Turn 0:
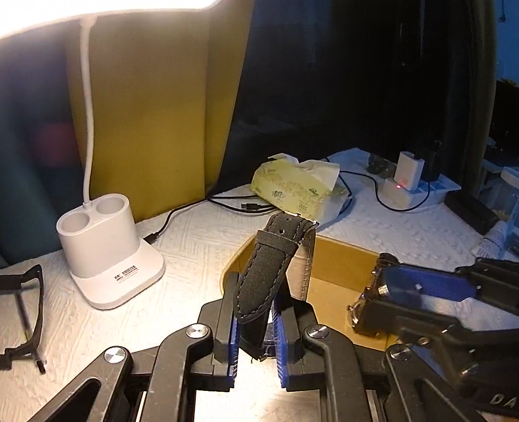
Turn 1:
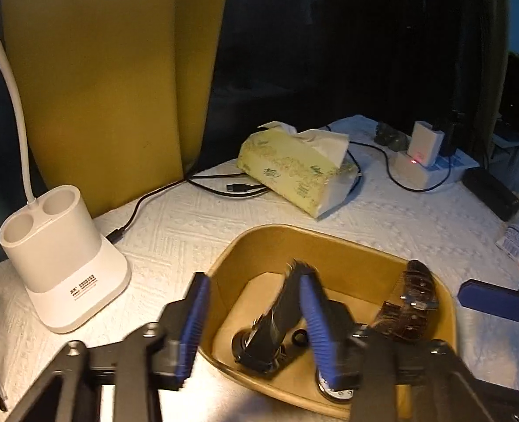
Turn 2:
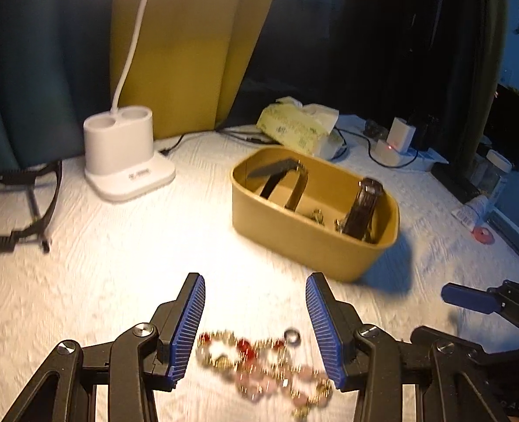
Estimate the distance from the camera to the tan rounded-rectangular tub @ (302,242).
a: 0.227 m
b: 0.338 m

a

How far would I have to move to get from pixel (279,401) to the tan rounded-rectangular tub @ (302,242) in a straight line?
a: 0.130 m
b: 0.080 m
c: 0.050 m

a

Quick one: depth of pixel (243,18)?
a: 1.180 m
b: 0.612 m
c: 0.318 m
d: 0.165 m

c

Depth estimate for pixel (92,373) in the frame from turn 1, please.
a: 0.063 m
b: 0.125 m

a

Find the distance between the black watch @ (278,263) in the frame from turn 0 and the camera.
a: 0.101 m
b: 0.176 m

a

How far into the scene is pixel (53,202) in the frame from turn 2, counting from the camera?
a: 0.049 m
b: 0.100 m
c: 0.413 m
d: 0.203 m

d

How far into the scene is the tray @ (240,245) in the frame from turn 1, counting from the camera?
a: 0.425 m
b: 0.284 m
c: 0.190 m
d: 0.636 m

c

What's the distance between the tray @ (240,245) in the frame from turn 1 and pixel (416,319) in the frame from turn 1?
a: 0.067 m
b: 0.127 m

b

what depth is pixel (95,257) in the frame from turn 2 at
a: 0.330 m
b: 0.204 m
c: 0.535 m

b

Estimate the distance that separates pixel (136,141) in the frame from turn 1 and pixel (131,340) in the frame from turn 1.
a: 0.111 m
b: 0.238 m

b

